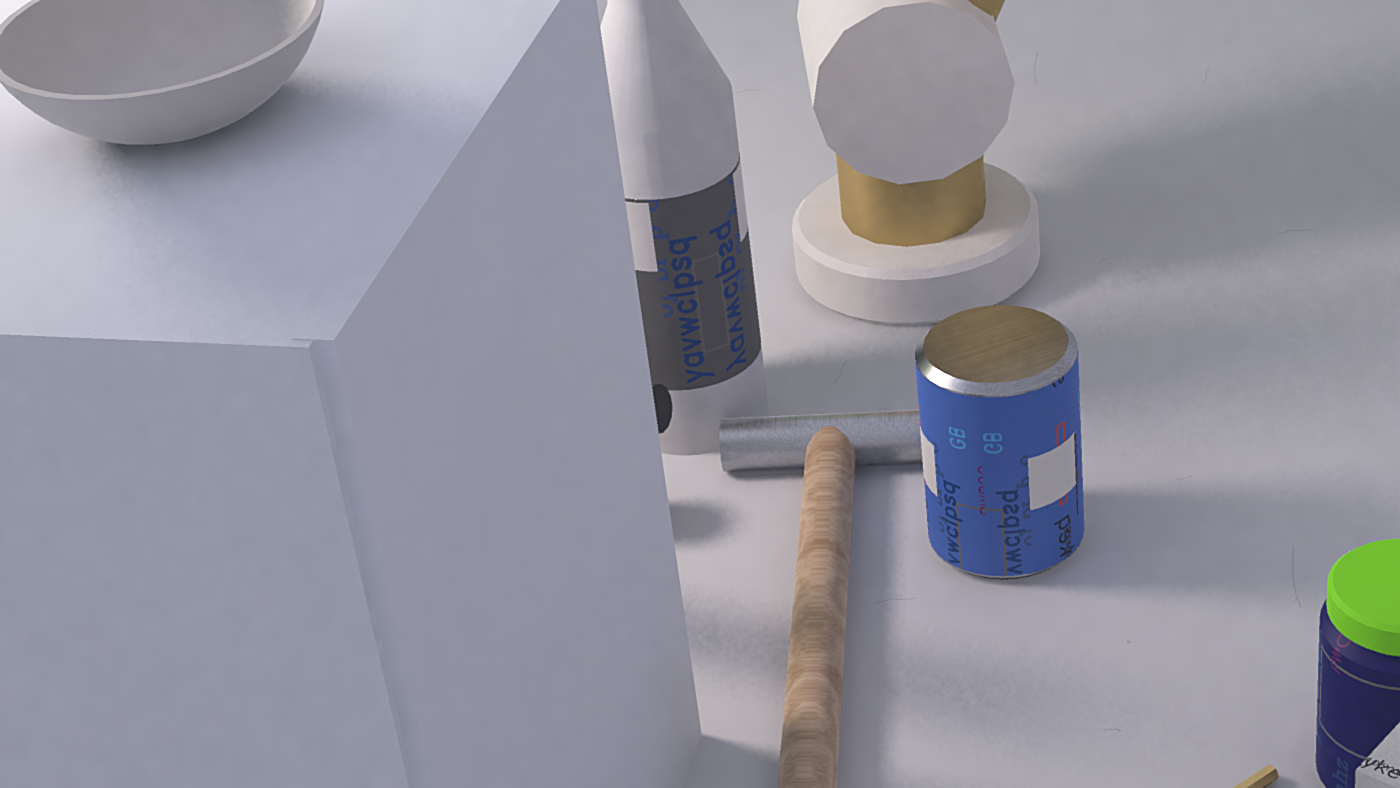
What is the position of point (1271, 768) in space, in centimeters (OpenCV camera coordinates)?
(23.7, 15.5, 106.5)

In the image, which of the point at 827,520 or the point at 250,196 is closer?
the point at 250,196

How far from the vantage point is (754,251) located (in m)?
1.483

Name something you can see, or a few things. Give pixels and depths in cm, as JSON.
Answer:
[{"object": "bowl", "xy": [152, 60], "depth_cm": 88.5}]

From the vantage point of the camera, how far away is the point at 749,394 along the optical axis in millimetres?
1313

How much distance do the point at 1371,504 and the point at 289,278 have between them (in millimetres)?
643

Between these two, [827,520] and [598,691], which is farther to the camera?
[827,520]

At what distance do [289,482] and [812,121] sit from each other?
901 mm

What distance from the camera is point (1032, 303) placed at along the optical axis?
1402 millimetres

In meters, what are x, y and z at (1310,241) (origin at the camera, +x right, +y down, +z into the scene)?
(0.338, -0.085, 1.425)

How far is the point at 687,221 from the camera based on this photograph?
1242mm

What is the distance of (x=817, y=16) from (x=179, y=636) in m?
0.662

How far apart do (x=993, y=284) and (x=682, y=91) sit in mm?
258

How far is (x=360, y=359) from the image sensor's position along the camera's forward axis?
74.3 cm

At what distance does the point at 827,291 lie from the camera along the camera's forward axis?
1408mm

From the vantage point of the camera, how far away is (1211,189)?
1485 mm

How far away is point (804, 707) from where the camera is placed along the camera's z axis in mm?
1101

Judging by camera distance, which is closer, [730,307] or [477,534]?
[477,534]
